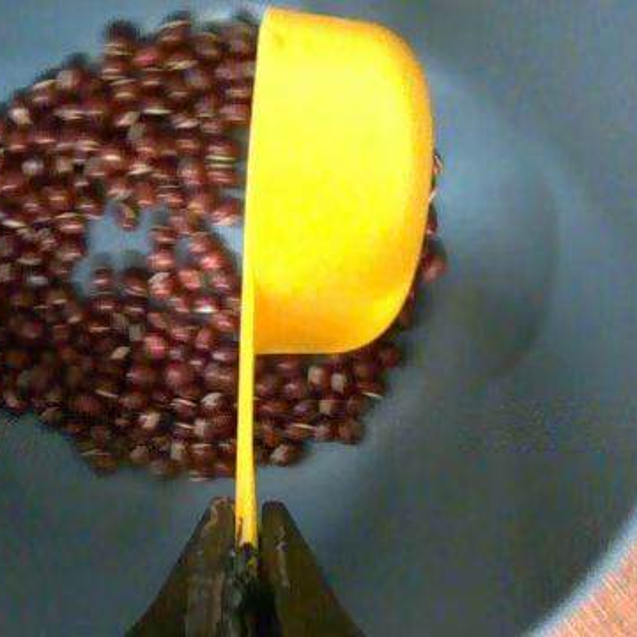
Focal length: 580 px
planar end effector move to the bowl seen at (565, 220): 0.078 meters to the right, 0.034 meters up
the yellow scoop alignment move from the gripper axis: 0.016 meters to the right, 0.057 meters up
tool tip to the bowl along axis: 0.069 meters
